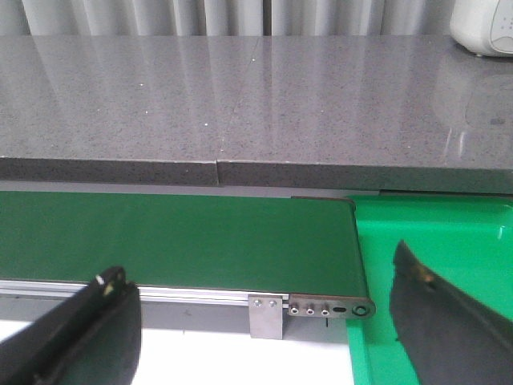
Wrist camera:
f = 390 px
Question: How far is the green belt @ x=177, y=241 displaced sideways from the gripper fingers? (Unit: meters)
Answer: left 0.09 m

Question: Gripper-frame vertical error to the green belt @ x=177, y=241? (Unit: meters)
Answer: down 0.15 m

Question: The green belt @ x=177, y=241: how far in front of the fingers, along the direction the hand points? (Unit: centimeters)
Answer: 29 cm

